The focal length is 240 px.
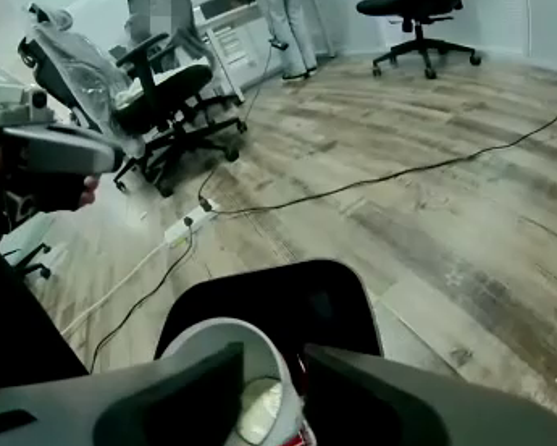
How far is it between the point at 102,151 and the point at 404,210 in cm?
62.4

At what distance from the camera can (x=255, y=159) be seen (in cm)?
108.5

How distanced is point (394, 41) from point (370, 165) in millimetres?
1783

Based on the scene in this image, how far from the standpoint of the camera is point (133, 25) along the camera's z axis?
125.7cm

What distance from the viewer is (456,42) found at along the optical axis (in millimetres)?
1312

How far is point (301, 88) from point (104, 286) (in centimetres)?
178.6

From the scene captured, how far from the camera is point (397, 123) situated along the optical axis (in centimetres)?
89.9

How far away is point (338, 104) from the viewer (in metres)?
1.239

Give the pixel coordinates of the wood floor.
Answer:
[523, 215]

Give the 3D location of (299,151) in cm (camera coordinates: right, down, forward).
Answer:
(8.8, -29.6, 99.3)

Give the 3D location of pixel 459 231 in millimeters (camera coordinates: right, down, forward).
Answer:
(408, 19, 489)

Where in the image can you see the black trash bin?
(302,294)

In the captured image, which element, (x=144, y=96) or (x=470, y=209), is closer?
(x=470, y=209)

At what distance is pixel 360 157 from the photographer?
81.5cm

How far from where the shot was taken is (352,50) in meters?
2.138

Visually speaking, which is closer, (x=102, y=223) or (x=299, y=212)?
(x=299, y=212)

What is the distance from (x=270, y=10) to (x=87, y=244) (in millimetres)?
2073

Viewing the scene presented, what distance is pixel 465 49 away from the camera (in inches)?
43.64

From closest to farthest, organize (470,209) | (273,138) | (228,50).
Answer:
(470,209), (273,138), (228,50)
